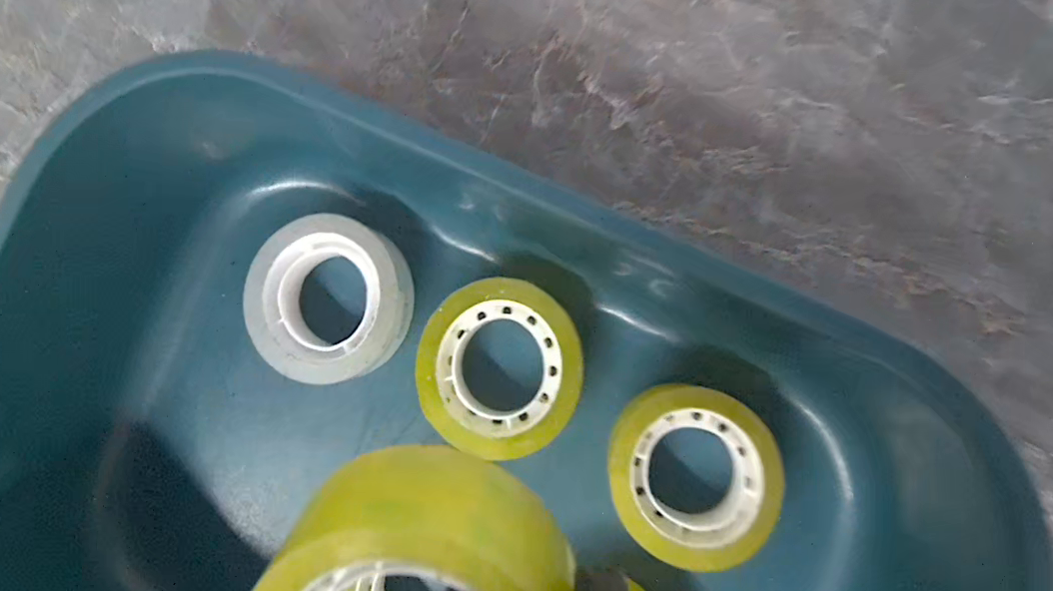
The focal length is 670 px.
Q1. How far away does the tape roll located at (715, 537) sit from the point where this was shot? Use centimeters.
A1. 18.6 cm, roughly.

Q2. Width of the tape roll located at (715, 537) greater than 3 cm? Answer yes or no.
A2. Yes.

